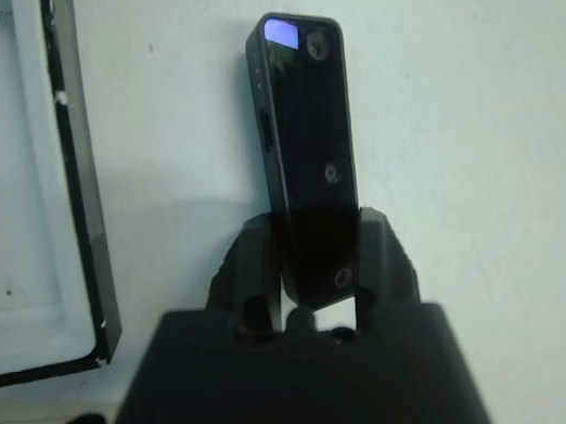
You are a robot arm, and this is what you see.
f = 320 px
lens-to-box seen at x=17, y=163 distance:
88 millimeters.
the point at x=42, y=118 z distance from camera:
73 millimeters.
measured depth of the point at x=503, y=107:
129 millimeters.
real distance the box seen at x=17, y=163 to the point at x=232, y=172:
54 millimeters.
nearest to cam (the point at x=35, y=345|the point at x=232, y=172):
The point at x=35, y=345.
